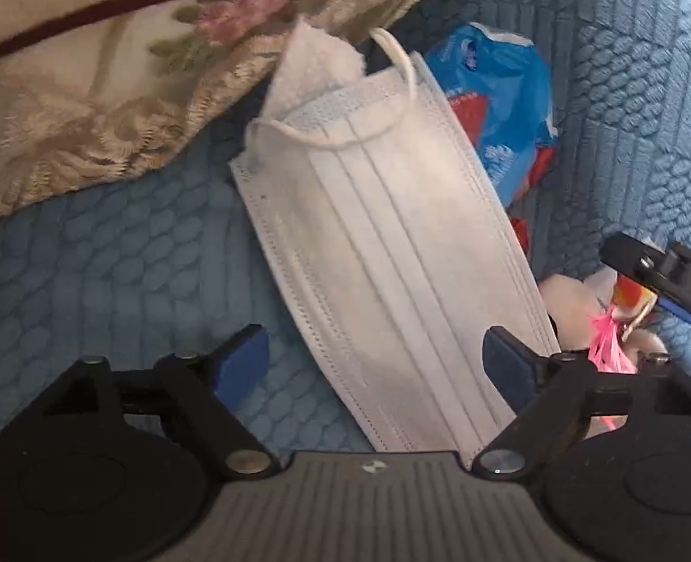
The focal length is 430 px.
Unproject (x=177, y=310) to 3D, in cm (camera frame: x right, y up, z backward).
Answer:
(-6.3, -1.2, -15.4)

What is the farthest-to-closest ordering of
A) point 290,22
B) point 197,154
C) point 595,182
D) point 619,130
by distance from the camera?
1. point 595,182
2. point 619,130
3. point 197,154
4. point 290,22

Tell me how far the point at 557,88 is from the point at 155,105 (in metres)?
0.216

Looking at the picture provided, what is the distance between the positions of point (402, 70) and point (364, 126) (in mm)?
28

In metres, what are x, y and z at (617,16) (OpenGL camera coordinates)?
(0.147, 0.140, -0.166)

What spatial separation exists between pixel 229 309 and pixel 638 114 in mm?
242

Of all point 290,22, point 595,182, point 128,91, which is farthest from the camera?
point 595,182

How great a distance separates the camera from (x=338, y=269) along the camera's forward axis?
0.557 feet

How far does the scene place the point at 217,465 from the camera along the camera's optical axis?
6.4 cm

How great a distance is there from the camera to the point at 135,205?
0.153 meters

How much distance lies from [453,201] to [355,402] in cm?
9.2

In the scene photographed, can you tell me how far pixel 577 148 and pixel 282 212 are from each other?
7.44 inches

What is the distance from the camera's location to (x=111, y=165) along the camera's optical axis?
0.470 feet

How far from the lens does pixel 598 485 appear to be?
0.051 m

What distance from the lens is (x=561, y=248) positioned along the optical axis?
273 millimetres

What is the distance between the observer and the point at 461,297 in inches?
6.63

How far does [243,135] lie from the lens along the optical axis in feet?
0.608

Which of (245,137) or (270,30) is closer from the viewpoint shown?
(270,30)

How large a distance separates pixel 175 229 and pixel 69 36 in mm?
89

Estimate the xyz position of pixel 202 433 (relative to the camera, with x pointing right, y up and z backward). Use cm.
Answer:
(-2.6, -2.8, -7.2)

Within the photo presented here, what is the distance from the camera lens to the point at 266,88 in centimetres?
16.3

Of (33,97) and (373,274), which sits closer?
(33,97)
